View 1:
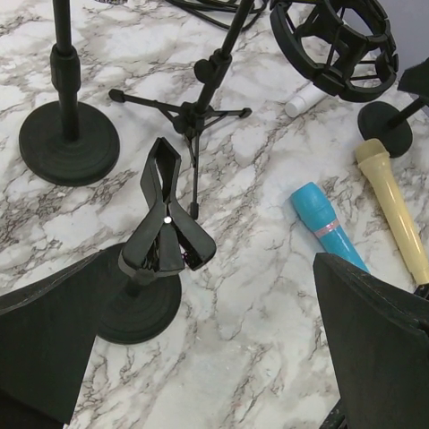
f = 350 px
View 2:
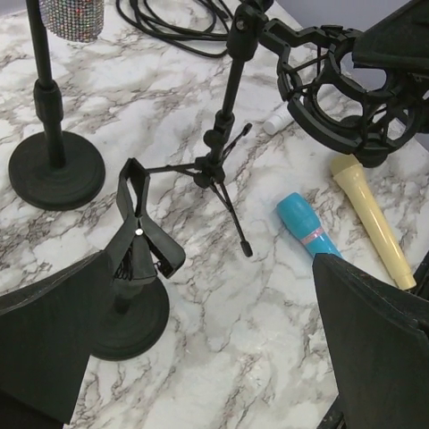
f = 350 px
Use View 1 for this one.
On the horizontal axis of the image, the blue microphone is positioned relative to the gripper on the right.
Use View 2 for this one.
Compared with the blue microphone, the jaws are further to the left in the image.
